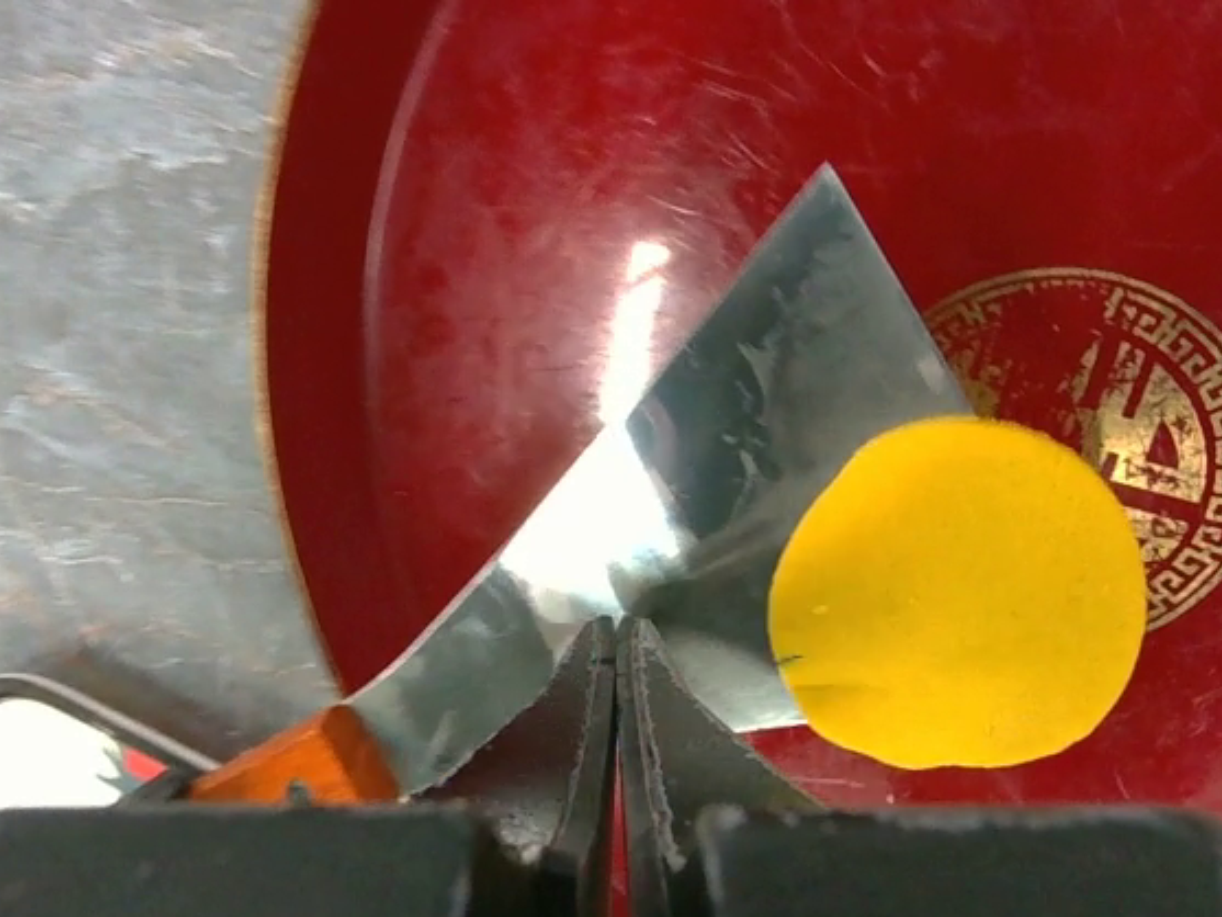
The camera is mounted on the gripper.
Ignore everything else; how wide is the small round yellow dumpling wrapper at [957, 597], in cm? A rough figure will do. 5 cm
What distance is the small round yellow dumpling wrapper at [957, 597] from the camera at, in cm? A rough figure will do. 13 cm
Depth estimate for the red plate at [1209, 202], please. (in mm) 148 mm
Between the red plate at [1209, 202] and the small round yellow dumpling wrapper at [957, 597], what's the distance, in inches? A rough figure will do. 3 in
